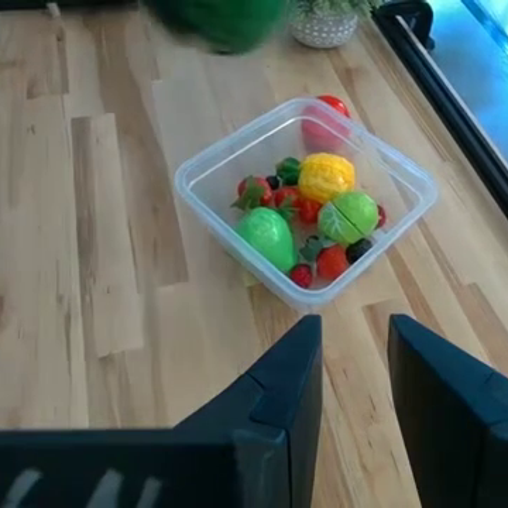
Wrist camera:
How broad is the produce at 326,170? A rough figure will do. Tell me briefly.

About 5 centimeters.

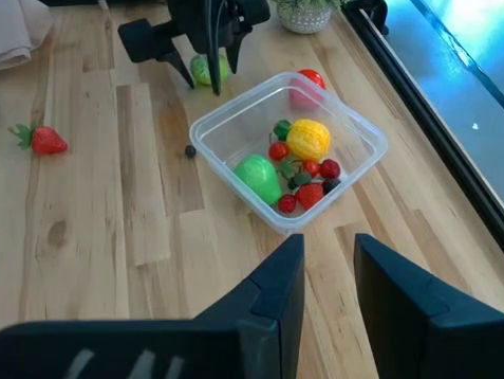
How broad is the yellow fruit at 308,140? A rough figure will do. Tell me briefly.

About 5 centimeters.

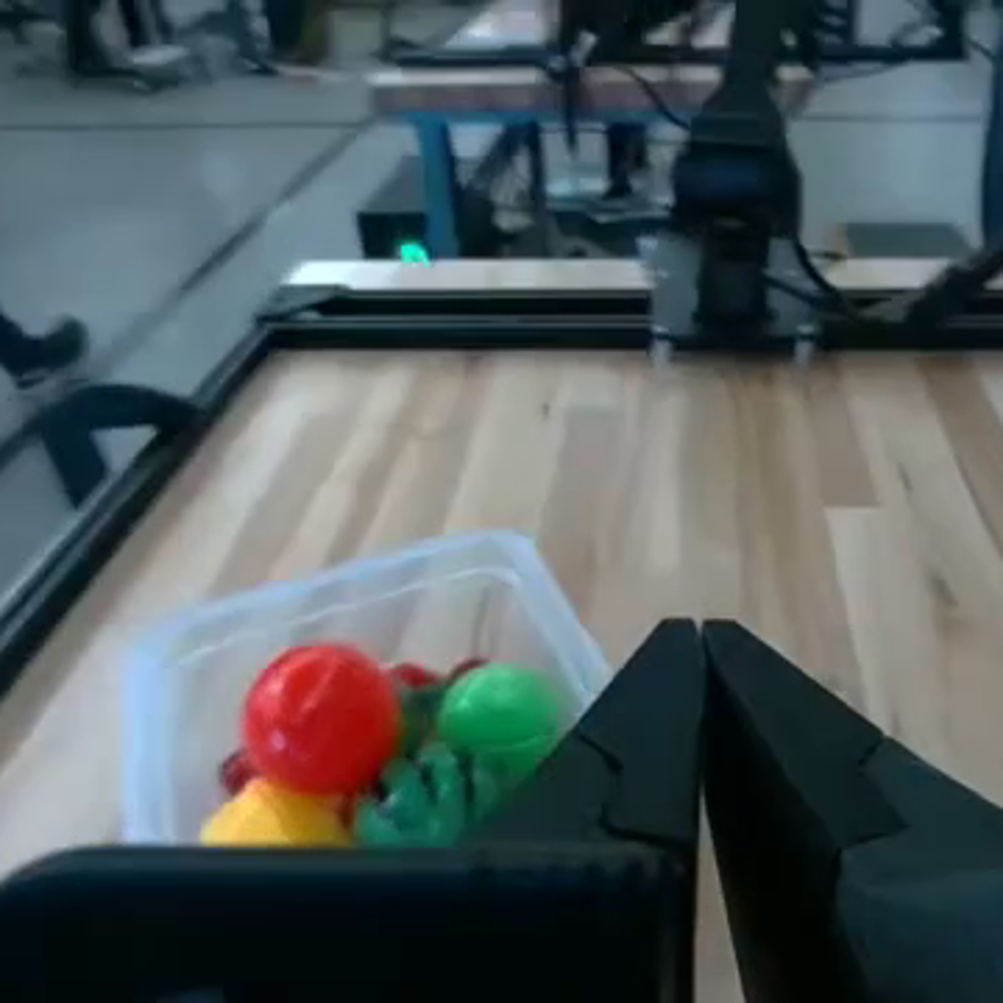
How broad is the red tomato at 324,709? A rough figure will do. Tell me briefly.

About 5 centimeters.

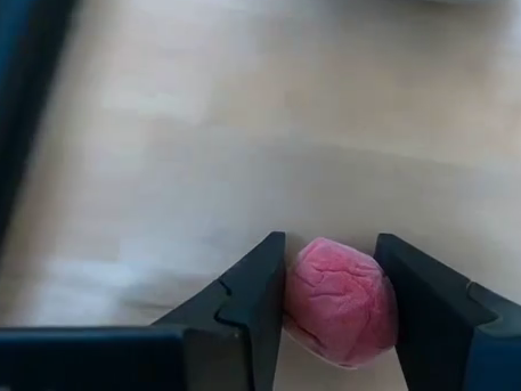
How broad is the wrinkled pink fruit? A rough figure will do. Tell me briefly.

About 3 centimeters.

